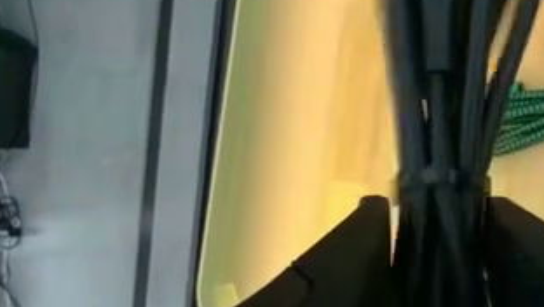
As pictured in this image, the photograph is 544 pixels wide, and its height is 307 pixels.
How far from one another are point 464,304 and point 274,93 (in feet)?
0.745

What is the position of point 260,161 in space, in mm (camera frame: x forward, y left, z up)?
(305, 4, -4)

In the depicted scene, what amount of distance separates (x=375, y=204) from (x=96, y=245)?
2.315 m

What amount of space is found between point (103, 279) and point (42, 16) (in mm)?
1140

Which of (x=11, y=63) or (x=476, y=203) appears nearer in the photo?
(x=476, y=203)

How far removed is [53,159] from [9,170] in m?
0.410

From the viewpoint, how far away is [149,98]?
202.9 cm

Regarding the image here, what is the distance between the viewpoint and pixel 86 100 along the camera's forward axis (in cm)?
233.1

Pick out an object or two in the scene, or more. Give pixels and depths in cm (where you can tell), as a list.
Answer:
- translucent yellow plastic bin (292,84): 31.4 cm
- bundled black cable (457,14)

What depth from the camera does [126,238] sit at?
214.9cm

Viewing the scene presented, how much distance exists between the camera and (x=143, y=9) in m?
2.037

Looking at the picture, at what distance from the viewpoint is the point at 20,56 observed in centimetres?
261.7

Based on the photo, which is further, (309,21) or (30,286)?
(30,286)

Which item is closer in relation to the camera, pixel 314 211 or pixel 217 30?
pixel 314 211

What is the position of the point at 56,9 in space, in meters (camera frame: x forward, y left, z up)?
(2.493, 0.855, 0.591)

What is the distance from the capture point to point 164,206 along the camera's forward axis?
197.6 cm

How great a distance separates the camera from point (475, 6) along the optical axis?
8.8 centimetres

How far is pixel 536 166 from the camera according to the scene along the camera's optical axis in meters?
0.224
